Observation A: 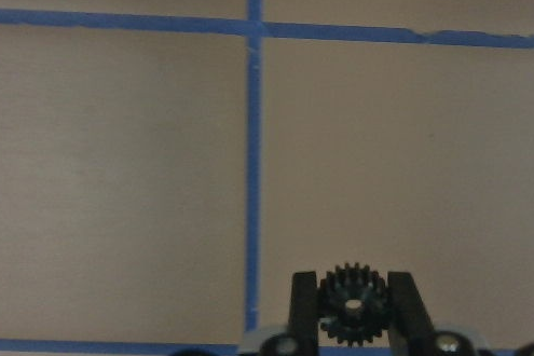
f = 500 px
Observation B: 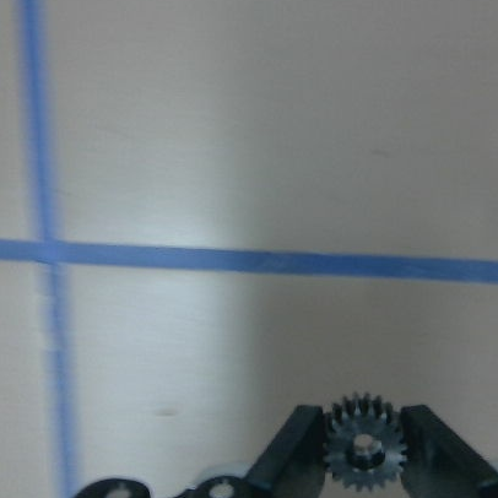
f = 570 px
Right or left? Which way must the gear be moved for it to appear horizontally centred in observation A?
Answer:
Left
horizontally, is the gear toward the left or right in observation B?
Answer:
Right
